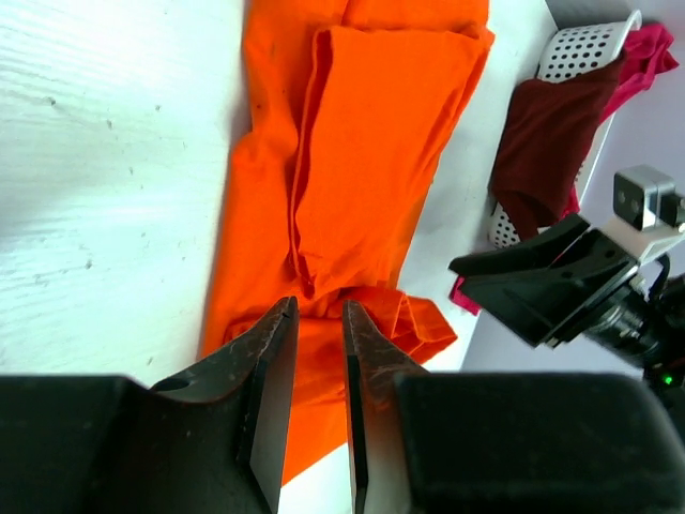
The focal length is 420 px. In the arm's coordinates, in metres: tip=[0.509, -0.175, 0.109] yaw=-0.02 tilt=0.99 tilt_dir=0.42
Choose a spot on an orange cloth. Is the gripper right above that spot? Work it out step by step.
Orange cloth: pixel (358, 102)
Where the gripper would land: (175, 244)
Error right in the picture ≈ 0.120 m
Error up in the picture ≈ 0.047 m
Picture right, in the arm's axes = (cos(yaw), sin(yaw)) = (cos(-0.02), sin(-0.02)) = (1.000, -0.020)
Picture up, in the arm's axes = (-sin(yaw), cos(yaw)) = (0.020, 1.000)
Move = error right · picture right + error up · picture up = 0.120 · (1.000, -0.020) + 0.047 · (0.020, 1.000) = (0.121, 0.045) m
New position = tip + move = (0.509, -0.175) + (0.121, 0.045) = (0.630, -0.130) m
Distance to move = √(0.121² + 0.045²) = 0.129 m
Lined up (within 0.02 m)? 0.129 ≥ 0.02, so no
